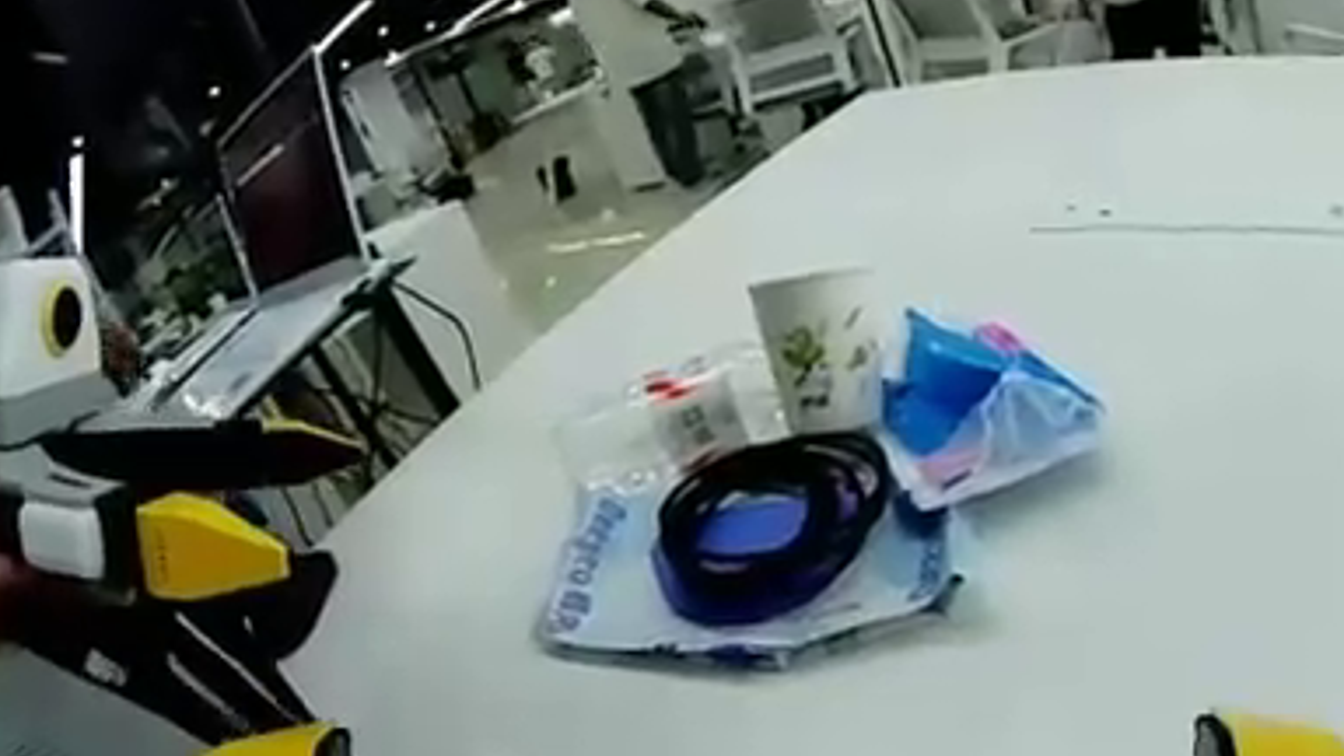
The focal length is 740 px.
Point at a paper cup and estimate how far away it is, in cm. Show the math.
Position in the image: (817, 320)
Opposite edges: (809, 275), (844, 429)
Span in the image = √((844 − 809)² + (429 − 275)²) = 158 px
Actual span ≈ 7.9 cm
Distance from the camera = focal length × actual span ÷ span in the image = 740 × 7.9 ÷ 158 = 37.0 cm
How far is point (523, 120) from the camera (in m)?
5.050
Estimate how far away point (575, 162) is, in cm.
489.7
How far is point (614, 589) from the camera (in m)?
0.361
